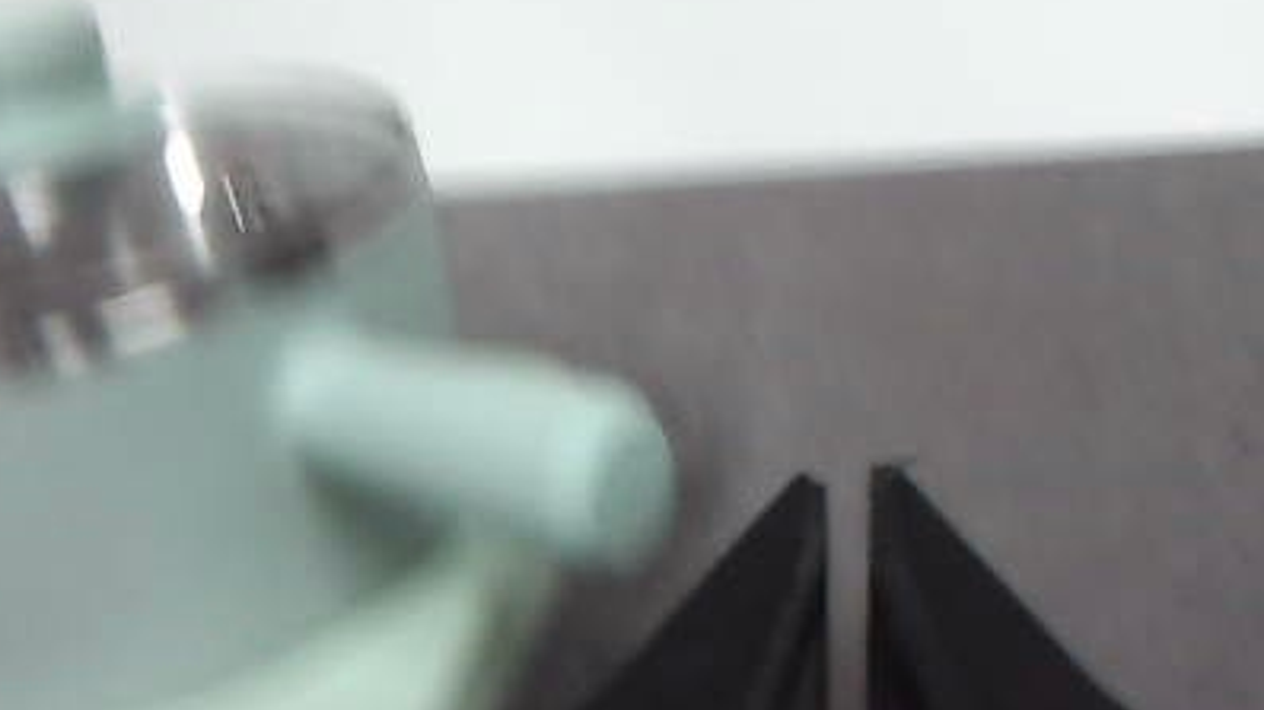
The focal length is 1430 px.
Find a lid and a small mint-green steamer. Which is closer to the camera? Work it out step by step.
Lid: pixel (68, 237), depth: about 34.8 cm
Small mint-green steamer: pixel (148, 405), depth: about 28.3 cm
Comparison: 28.3 < 34.8
Answer: small mint-green steamer
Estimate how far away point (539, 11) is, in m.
0.74
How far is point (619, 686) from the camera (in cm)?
8.7
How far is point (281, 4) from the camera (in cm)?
75.1
